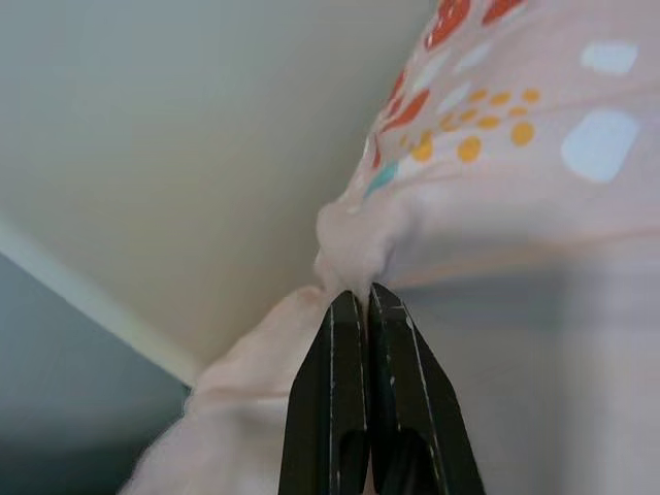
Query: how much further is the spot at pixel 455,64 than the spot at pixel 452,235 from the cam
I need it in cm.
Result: Approx. 10.5 cm
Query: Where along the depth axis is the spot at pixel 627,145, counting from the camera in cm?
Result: Approx. 11.0 cm
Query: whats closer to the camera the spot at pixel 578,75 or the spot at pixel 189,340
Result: The spot at pixel 578,75
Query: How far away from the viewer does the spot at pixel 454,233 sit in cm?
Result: Approx. 11.6 cm
